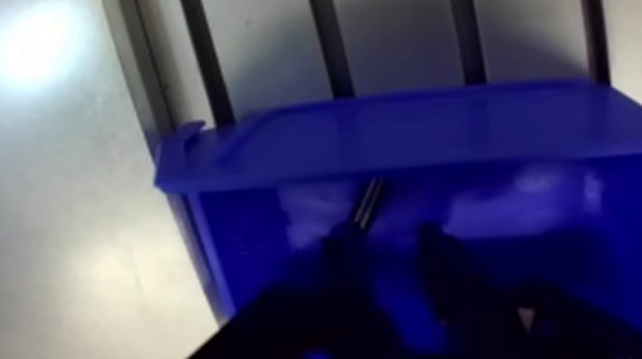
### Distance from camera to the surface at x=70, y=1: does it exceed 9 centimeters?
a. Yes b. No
a. Yes

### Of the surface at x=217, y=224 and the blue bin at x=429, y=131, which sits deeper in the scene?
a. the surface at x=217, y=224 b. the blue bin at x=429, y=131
a. the surface at x=217, y=224

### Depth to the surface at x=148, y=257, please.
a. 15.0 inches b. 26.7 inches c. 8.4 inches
c. 8.4 inches

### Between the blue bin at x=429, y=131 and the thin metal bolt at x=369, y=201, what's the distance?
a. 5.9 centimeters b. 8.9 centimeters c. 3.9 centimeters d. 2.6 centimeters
a. 5.9 centimeters

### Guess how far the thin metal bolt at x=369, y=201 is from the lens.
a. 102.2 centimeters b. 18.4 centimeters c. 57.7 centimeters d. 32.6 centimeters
b. 18.4 centimeters

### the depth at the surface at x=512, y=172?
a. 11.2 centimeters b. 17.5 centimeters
b. 17.5 centimeters

